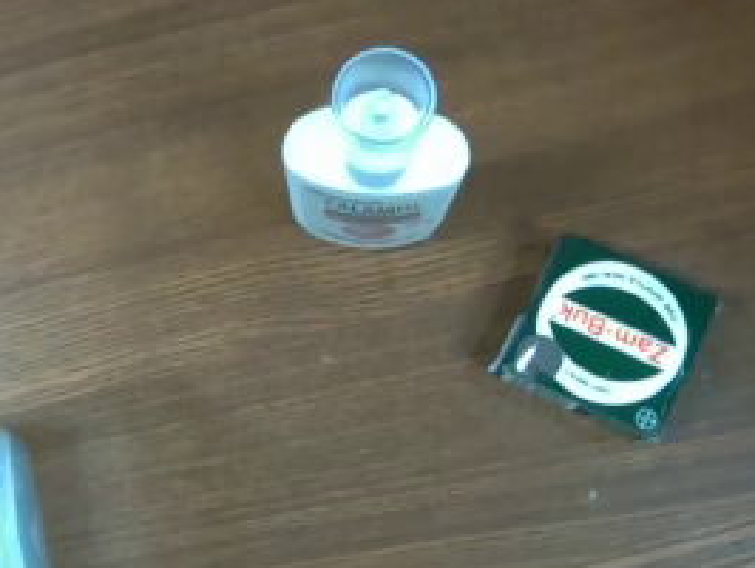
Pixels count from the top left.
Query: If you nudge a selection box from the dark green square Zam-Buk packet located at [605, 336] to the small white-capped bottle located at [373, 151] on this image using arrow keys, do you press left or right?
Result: left
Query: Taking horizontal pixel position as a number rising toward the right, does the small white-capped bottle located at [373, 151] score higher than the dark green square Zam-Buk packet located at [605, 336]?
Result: no
